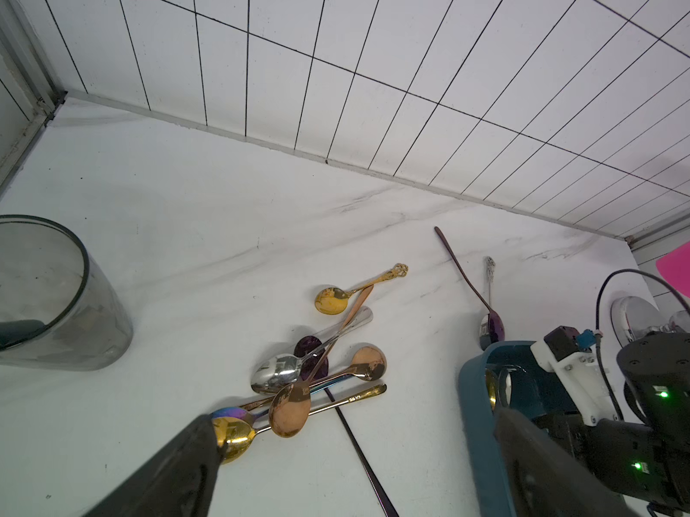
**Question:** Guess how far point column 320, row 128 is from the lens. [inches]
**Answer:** 17.0

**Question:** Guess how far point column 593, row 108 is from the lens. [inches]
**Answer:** 16.4

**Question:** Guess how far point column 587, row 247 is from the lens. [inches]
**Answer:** 24.9

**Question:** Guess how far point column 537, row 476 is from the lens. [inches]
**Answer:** 2.8

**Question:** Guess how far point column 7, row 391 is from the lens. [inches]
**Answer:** 9.7

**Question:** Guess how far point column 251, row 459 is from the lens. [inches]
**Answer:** 11.1

